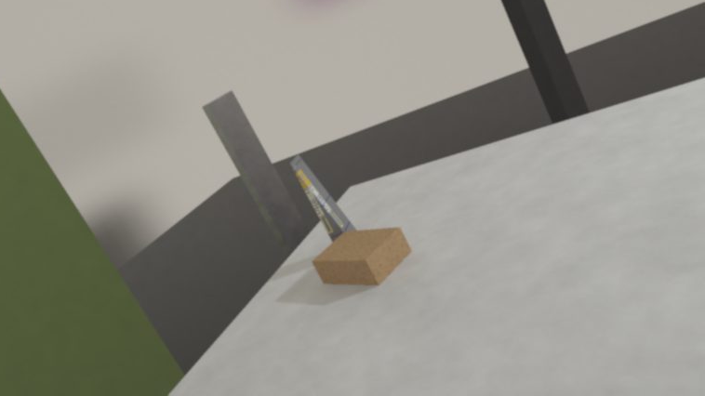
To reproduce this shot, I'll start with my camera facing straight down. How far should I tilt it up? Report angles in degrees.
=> 73
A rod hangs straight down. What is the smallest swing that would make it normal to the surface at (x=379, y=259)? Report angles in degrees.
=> 90
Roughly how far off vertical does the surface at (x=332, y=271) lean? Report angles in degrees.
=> 0
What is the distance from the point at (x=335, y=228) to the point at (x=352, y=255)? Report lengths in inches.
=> 4.5
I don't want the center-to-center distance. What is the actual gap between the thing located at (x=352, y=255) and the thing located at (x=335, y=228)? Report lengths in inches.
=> 0.2
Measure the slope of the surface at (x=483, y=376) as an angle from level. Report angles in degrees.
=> 0
